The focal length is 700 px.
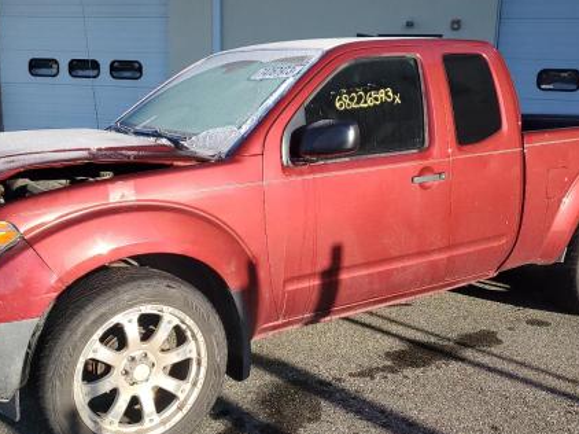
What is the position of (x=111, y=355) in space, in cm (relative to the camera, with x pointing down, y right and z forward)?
(57, -74, 289)

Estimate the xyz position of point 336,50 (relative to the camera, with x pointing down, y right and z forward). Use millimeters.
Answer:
(-873, 248, 3674)

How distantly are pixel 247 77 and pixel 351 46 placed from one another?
597mm

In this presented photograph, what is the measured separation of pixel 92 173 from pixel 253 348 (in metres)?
1.59

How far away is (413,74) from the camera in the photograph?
3.89 meters

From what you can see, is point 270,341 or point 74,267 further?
point 270,341

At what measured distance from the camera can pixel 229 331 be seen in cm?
329

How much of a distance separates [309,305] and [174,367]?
772 mm

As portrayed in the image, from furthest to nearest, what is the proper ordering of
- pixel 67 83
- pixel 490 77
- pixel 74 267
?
pixel 67 83
pixel 490 77
pixel 74 267

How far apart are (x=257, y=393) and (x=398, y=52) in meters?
1.99

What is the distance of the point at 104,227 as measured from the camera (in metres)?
2.81

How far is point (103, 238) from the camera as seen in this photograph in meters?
2.80

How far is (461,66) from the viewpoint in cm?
411

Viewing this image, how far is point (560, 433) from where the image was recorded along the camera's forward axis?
10.6 ft

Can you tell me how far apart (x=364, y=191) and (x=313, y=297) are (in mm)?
599

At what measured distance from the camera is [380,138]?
372 cm

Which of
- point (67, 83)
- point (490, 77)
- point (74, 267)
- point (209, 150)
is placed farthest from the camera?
point (67, 83)

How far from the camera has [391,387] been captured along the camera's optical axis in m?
3.68

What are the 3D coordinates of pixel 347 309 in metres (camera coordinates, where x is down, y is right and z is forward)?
(0.50, 0.31, 3.74)

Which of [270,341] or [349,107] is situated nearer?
[349,107]

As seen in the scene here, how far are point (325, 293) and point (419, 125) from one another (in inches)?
42.4

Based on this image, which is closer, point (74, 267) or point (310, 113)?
point (74, 267)

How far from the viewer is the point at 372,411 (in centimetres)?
342
